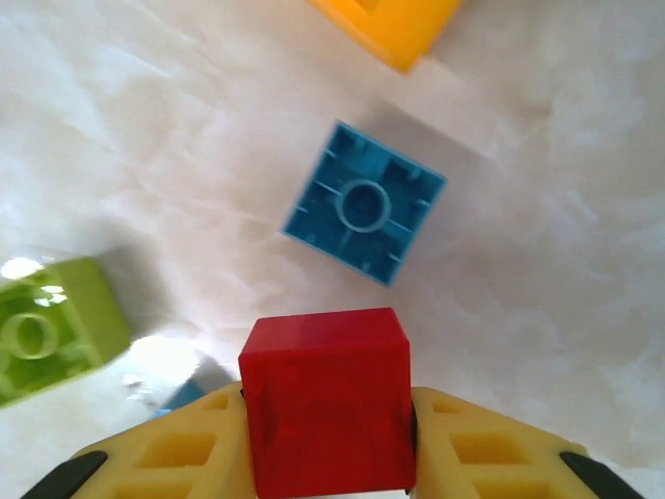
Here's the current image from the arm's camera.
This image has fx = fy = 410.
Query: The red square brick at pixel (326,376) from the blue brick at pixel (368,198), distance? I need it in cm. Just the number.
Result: 5.0
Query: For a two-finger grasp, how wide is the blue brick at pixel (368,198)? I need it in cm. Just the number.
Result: 3.1
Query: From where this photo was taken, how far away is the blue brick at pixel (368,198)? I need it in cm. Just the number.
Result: 10.8
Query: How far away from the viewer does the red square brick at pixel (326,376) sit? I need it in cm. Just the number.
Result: 7.6
